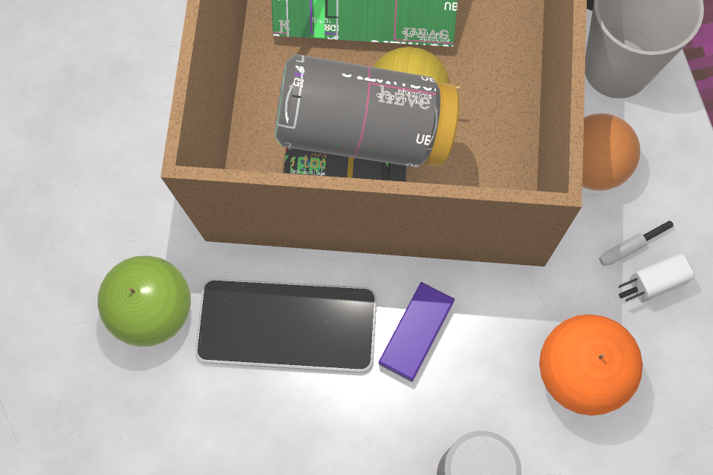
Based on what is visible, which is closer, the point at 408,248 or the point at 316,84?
the point at 316,84

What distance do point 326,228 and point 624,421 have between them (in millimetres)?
295

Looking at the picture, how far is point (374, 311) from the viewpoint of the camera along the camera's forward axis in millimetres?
815

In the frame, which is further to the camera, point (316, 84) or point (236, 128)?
point (236, 128)

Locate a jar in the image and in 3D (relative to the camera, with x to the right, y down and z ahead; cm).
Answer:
[365,112], at (0.7, -9.3, 70.8)

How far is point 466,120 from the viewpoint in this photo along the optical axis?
86.5 cm

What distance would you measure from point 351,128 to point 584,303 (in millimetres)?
266

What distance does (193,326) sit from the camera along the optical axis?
82.5 cm

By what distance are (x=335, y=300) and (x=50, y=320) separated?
25.1cm

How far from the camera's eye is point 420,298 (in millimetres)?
807

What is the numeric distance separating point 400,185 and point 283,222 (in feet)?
0.432

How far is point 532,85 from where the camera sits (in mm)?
872

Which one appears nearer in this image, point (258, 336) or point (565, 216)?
point (565, 216)

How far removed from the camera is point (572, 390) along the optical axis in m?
0.736

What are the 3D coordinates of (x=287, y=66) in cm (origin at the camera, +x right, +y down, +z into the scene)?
(-5.2, -12.9, 71.4)

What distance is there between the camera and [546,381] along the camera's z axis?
2.486 feet

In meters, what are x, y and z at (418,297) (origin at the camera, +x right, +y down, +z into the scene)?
(0.053, 0.051, 0.807)

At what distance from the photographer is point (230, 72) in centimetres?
85.4

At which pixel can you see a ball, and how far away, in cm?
(608, 151), 78.6 cm
